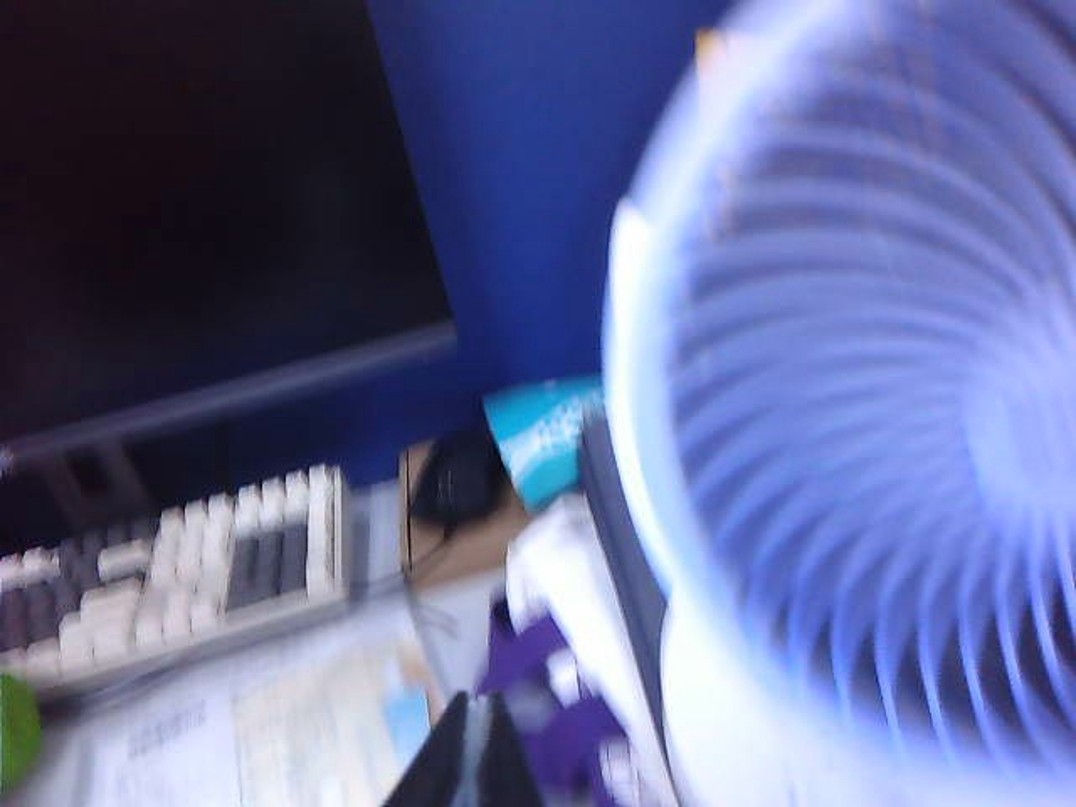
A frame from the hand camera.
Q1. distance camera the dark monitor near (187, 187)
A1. 42.7 centimeters

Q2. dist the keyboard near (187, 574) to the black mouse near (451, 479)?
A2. 21.1 centimeters

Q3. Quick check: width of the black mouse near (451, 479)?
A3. 7.8 centimeters

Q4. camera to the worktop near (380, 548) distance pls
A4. 60.1 centimeters

